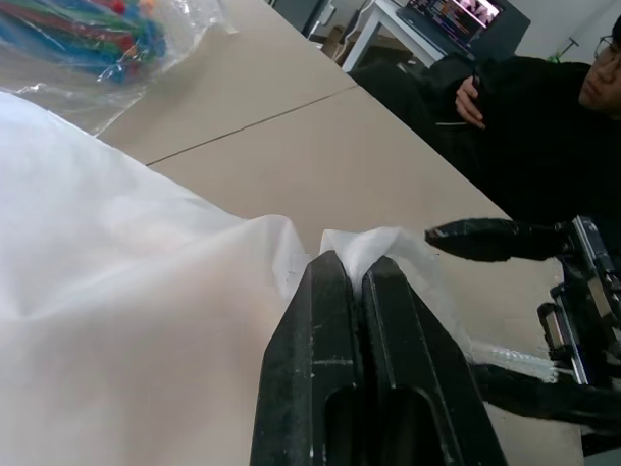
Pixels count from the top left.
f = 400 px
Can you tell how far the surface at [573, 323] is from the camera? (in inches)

Looks like 7.4 inches.

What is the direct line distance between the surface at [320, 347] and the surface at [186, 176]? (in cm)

Roughly 23.9 centimeters.

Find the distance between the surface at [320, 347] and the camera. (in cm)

Roughly 6.2 centimeters.

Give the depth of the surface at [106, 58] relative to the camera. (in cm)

It's about 29.1 centimeters away.

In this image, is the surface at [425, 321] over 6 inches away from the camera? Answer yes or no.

No

